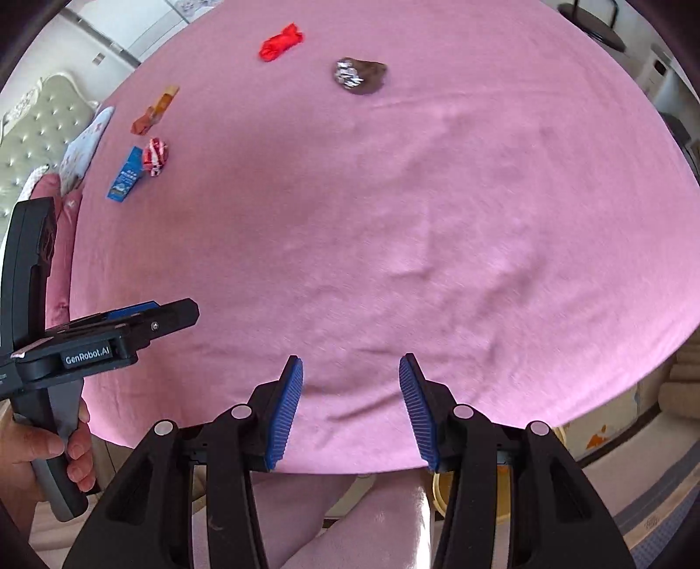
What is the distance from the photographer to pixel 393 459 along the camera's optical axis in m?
0.215

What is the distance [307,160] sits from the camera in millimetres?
281

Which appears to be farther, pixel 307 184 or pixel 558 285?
pixel 307 184

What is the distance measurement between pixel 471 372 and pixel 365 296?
0.374ft

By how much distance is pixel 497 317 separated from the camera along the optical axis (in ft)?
0.659

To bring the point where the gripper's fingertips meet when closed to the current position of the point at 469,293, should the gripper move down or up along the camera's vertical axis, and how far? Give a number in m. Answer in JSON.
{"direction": "up", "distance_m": 0.037}

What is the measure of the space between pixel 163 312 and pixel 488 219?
267 millimetres

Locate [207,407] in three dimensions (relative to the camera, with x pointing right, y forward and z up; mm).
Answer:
(-169, 270, -136)

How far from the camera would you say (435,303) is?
0.221 meters

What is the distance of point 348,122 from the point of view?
27.3cm

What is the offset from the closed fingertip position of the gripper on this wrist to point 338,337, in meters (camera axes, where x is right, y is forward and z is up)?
(-0.010, 0.112, -0.002)

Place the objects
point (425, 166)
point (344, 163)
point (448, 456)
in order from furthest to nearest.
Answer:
point (344, 163) > point (425, 166) > point (448, 456)

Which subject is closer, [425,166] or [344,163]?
[425,166]

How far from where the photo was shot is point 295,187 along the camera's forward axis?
0.280 metres

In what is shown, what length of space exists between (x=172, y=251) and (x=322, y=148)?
261 millimetres

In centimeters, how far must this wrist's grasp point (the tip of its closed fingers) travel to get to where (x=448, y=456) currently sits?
7.3

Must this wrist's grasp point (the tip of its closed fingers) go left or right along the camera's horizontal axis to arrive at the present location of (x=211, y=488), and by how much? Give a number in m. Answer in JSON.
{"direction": "left", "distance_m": 0.033}

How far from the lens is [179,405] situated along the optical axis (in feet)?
0.942

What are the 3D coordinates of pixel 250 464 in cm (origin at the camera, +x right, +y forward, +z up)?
(-2.8, 6.2, -4.9)

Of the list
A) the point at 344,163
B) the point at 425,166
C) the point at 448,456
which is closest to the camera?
the point at 448,456

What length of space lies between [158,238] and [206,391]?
0.871 ft

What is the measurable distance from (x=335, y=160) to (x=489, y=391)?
27.5 cm

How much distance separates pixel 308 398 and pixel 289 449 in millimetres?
62

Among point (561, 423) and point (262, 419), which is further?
point (561, 423)

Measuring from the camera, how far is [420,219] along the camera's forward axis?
23.5 cm

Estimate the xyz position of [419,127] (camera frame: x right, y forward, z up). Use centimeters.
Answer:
(7.8, 24.7, 18.2)

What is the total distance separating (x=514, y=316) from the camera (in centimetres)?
19.6
